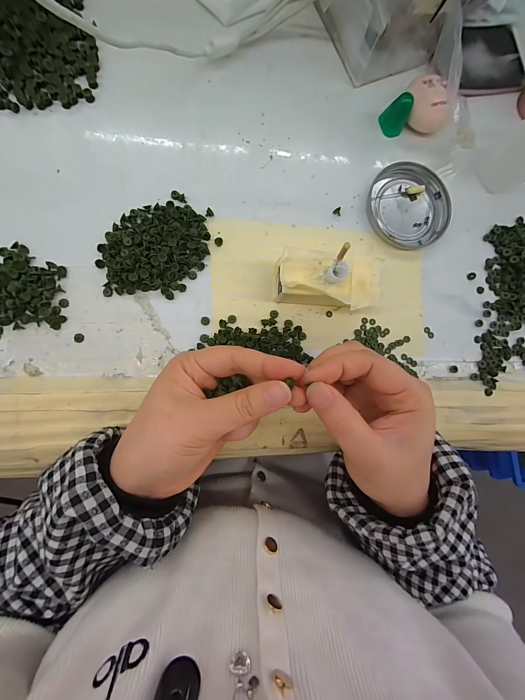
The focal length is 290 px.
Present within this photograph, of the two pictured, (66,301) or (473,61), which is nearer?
(66,301)

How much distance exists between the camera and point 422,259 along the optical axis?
274 millimetres

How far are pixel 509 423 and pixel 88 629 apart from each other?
0.35 metres

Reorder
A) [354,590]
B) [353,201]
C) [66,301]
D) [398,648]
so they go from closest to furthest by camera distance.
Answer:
[398,648]
[354,590]
[66,301]
[353,201]

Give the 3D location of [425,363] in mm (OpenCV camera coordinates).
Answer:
(150, 12, 265)

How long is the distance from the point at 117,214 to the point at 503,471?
0.99 m

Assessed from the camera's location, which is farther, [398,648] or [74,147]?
[74,147]

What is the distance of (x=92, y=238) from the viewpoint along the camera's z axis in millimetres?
230

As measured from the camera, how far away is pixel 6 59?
0.22 metres

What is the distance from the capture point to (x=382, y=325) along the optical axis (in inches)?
10.29

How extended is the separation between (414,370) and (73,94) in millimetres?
372

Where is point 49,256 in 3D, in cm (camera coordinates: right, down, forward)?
(-16.7, -7.4, 22.7)

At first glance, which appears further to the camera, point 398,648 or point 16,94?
point 16,94

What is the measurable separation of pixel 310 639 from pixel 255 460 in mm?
176

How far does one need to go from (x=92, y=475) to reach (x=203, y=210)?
213mm

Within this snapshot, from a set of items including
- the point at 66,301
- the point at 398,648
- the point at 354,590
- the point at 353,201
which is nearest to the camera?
the point at 398,648

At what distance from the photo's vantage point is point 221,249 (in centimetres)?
24.6

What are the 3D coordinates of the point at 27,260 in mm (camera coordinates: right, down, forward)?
(-180, -69, 220)

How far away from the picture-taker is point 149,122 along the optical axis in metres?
0.25

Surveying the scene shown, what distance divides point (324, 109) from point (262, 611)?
0.40 metres

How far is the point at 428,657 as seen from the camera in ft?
0.57

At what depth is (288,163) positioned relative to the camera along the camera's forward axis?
26.1cm

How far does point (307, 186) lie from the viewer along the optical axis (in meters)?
0.26
